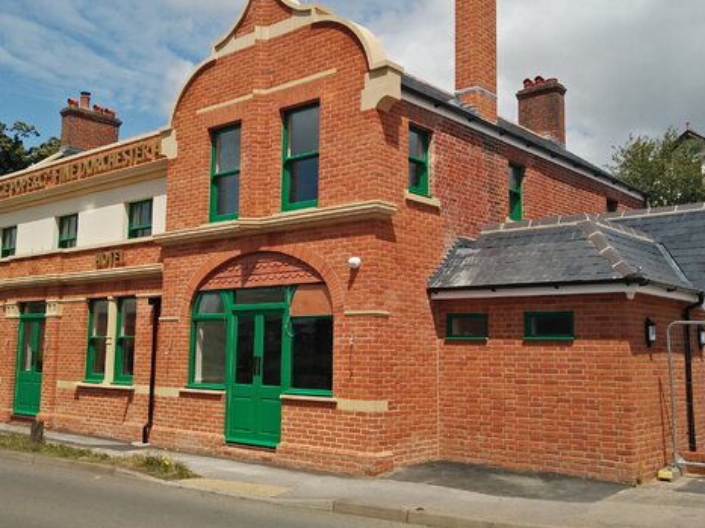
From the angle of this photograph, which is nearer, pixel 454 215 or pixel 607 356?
pixel 607 356

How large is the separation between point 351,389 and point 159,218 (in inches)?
305

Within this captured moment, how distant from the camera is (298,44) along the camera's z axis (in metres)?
14.4

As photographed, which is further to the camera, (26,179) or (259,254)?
(26,179)

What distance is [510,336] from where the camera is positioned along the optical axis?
1307cm

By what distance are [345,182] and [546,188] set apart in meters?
7.03

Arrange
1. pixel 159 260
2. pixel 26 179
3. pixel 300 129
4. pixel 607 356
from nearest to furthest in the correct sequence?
pixel 607 356
pixel 300 129
pixel 159 260
pixel 26 179

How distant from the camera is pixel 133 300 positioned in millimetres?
18556

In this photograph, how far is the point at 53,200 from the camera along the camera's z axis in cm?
2157

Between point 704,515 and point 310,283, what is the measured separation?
281 inches

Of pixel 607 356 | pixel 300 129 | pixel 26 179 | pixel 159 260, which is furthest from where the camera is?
pixel 26 179

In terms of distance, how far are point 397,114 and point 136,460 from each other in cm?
755

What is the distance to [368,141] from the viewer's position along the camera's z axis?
13.2 metres

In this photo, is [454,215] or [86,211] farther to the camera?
[86,211]

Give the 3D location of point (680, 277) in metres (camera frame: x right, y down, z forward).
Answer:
(5.68, 0.23, 13.39)

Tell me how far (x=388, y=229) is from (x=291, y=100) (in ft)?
10.9

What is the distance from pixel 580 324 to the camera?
12189mm

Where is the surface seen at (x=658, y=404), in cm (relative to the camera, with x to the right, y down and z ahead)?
(488, 224, 1237)

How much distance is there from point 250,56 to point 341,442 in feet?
25.2

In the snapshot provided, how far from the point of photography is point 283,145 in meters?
14.6

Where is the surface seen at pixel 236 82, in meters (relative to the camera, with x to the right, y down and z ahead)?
(-2.33, -3.66, 15.32)

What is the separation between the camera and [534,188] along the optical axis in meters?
18.0

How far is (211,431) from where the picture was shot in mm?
14978
